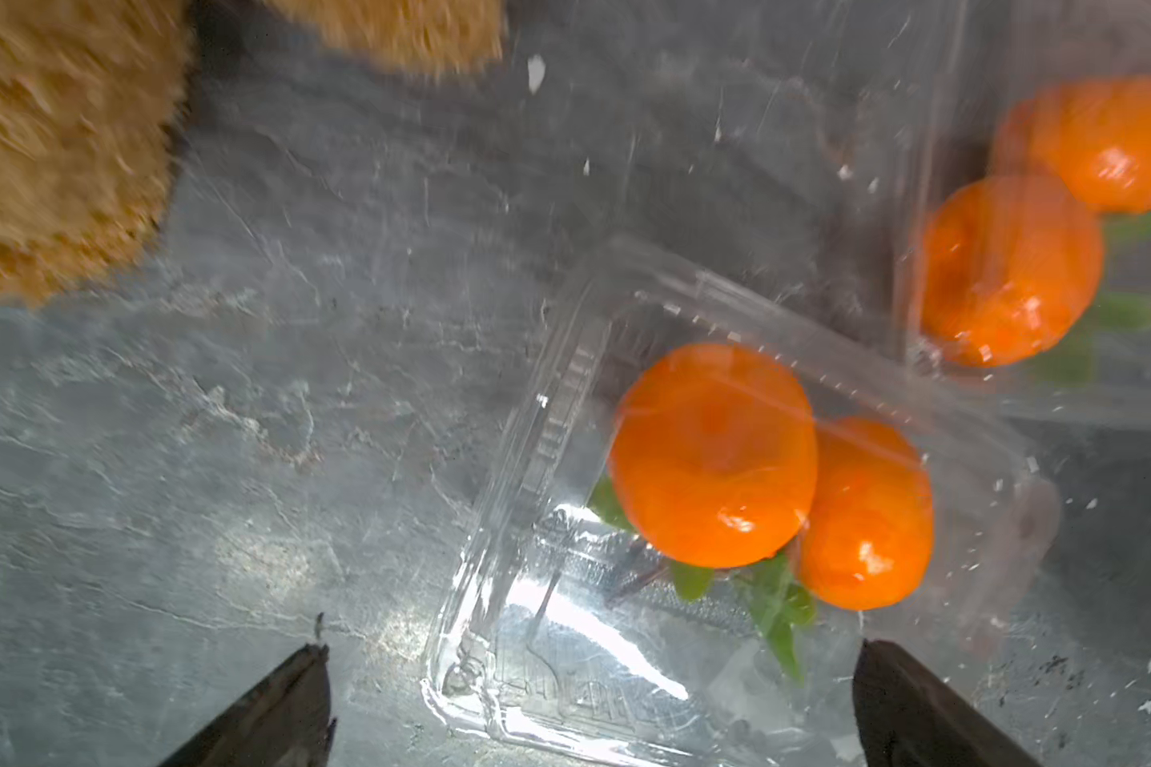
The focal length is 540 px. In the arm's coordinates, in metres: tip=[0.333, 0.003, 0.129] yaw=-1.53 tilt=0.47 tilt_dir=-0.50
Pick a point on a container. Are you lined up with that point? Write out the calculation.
Container: at (575, 662)
Spot straight below the gripper: (522, 498)
Error right in the image ≈ 0.020 m
Error up in the image ≈ -0.067 m
Image right, in the arm's axes = (cos(yaw), sin(yaw)) = (cos(-1.53), sin(-1.53)) = (0.041, -0.999)
Image up, in the arm's axes = (-sin(yaw), cos(yaw)) = (0.999, 0.041)
Move = error right × image right + error up × image up = 0.020 × (0.041, -0.999) + (-0.067) × (0.999, 0.041) = (-0.066, -0.023) m
Target = tip + move = (0.333, 0.003) + (-0.066, -0.023) = (0.267, -0.020) m
Distance to move = √((-0.066)² + (-0.023)²) = 0.070 m
Lined up (within 0.02 m)? 0.070 ≥ 0.02, so no
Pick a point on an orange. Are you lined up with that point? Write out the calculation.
Orange: at (1012, 238)
Spot straight below the gripper: (522, 498)
Error right in the image ≈ 0.161 m
Error up in the image ≈ 0.089 m
Image right, in the arm's axes = (cos(yaw), sin(yaw)) = (cos(-1.53), sin(-1.53)) = (0.041, -0.999)
Image up, in the arm's axes = (-sin(yaw), cos(yaw)) = (0.999, 0.041)
Move = error right × image right + error up × image up = 0.161 × (0.041, -0.999) + 0.089 × (0.999, 0.041) = (0.096, -0.157) m
Target = tip + move = (0.333, 0.003) + (0.096, -0.157) = (0.429, -0.154) m
Distance to move = √(0.096² + (-0.157)²) = 0.184 m
Lined up (within 0.02 m)? 0.184 ≥ 0.02, so no
